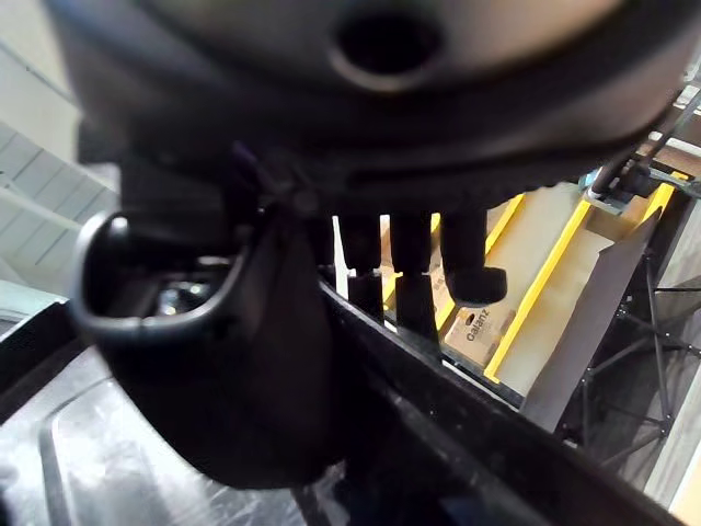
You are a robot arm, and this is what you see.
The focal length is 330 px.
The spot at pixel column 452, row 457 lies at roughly 62 mm from the camera.
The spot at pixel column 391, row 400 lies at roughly 71 mm from the camera.
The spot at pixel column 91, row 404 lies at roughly 120 mm from the camera.
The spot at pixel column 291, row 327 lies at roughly 64 mm from the camera.
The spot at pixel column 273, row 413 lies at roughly 65 mm from the camera.
